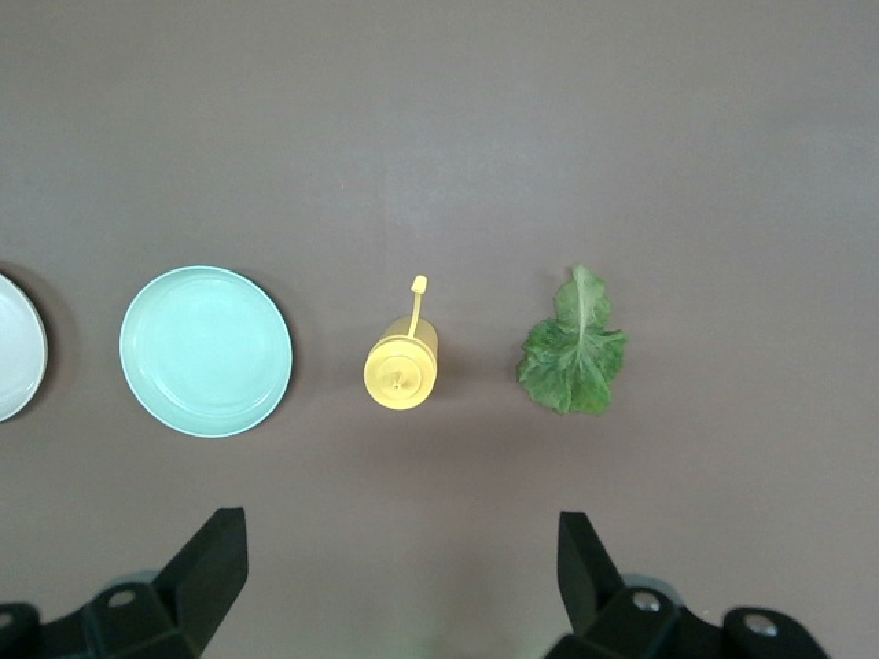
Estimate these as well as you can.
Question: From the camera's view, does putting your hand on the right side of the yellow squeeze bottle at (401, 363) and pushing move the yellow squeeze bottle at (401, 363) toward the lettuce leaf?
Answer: no

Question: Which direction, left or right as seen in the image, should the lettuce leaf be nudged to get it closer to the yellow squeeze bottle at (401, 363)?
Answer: left

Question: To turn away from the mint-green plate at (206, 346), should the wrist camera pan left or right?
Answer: right

